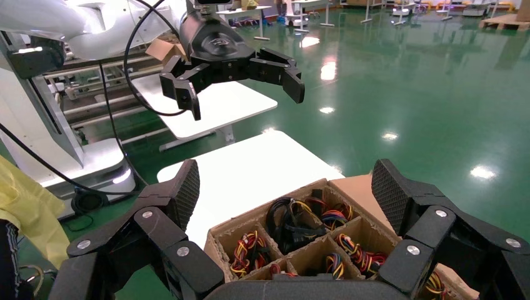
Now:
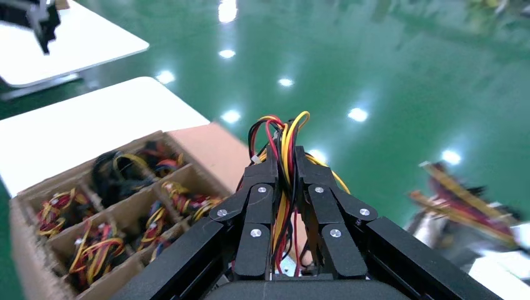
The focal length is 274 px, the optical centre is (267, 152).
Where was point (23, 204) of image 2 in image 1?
[215, 240]
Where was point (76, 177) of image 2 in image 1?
[254, 219]
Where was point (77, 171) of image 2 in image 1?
[256, 213]
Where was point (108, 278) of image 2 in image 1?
out of view
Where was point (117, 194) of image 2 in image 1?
[292, 240]
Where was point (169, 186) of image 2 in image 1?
[348, 239]
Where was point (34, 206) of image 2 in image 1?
[222, 243]
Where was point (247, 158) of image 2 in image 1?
hidden
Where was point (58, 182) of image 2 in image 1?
[241, 222]
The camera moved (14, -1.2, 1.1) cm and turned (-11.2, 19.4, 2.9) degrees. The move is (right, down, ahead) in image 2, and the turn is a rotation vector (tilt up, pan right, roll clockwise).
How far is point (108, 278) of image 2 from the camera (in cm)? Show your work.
In image 1: out of view, so can't triangulate
Depth ≈ 35.8 cm
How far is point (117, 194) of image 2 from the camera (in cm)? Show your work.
In image 1: (292, 240)
Lens distortion: small
Corrected for the turn = (292, 240) rotated by (11.2, -19.4, -2.9) degrees = (201, 186)
Parallax in x = 201 − 117 = 84 px
Pixels from centre = 201 − 267 = -66 px
Depth = (focal length × move right − pixels from centre × move ahead) / parallax = (274 × 14 − (-66) × 1.1) / 84 = (3836 − (-72.6)) / 84 = 3908.6 / 84 = 46.5 cm
